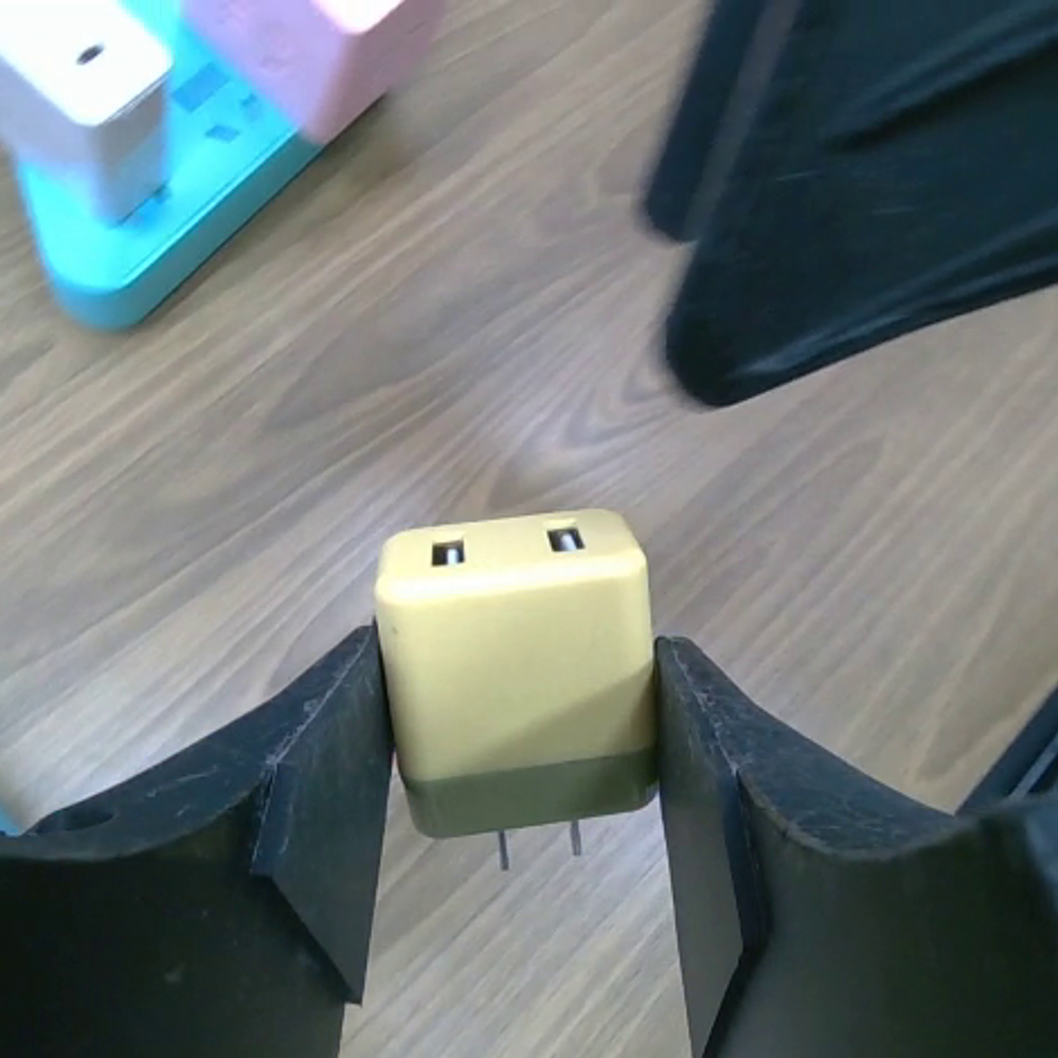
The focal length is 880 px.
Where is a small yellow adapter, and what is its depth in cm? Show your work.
Pixel: (516, 624)
Edge pixels: (502, 521), (540, 823)
Size in pixels = √((540 − 502)² + (823 − 521)²) = 304 px
True size ≈ 4.7 cm
Distance from the camera = focal length × true size ÷ size in pixels = 880 × 4.7 ÷ 304 = 13.6 cm
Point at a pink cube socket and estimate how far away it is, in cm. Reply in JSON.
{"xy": [320, 57], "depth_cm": 24.9}
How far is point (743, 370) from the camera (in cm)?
11.0
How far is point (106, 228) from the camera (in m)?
0.256
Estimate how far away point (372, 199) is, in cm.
31.6
